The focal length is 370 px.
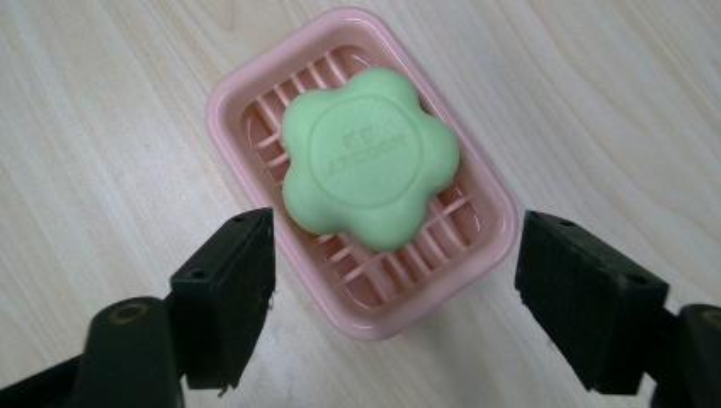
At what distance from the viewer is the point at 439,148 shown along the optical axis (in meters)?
0.126

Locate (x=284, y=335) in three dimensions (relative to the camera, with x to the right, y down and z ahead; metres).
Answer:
(-0.035, 0.061, 0.171)

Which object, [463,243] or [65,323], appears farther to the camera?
[65,323]

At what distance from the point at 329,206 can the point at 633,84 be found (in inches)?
6.37

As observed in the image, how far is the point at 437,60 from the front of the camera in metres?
0.180

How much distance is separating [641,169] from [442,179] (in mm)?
114

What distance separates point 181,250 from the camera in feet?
0.576

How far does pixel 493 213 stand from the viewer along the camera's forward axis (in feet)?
0.475

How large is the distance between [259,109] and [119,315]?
0.115 metres

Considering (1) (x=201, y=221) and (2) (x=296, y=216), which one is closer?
(2) (x=296, y=216)

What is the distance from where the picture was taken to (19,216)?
7.07 inches

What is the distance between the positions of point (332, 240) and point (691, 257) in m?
0.165

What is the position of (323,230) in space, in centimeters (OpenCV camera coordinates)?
(-1.3, 0.9, 13.0)

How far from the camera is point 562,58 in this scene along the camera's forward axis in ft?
0.584

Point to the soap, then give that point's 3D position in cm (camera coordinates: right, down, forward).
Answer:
[366, 147], at (0.2, -1.9, 12.4)

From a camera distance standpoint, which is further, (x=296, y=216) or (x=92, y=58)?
(x=92, y=58)

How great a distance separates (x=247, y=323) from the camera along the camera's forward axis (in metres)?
0.076

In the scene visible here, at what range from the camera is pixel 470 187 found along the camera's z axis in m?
0.151
